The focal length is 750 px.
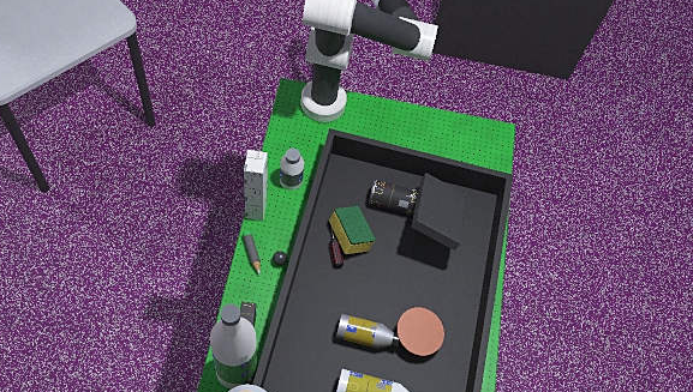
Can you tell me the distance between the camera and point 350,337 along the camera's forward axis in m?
1.41

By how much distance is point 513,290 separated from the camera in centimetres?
222.9

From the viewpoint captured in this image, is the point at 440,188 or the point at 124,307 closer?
the point at 440,188

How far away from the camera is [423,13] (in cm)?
273.5

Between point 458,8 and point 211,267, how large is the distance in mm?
1139

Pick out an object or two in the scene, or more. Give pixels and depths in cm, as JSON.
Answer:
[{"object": "coaster", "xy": [420, 331], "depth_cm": 142.7}, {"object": "box", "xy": [440, 211], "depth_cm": 149.4}, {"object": "bottle", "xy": [233, 348], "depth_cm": 120.0}]

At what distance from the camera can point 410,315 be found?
4.708ft

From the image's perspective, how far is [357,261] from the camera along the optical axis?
152.7cm

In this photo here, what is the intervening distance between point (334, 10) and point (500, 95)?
136.9cm

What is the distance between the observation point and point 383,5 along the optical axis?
5.470 feet

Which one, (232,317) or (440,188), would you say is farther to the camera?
(440,188)

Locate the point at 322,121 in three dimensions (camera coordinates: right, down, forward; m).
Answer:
(-0.054, -0.166, 1.685)

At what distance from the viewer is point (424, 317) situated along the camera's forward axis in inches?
56.75

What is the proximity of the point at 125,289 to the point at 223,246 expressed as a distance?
303 mm

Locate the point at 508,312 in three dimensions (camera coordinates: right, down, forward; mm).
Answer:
(476, 342, 2193)

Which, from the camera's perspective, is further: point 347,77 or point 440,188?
point 347,77

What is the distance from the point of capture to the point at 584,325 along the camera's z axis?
2.20 metres

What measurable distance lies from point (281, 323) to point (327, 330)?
89mm
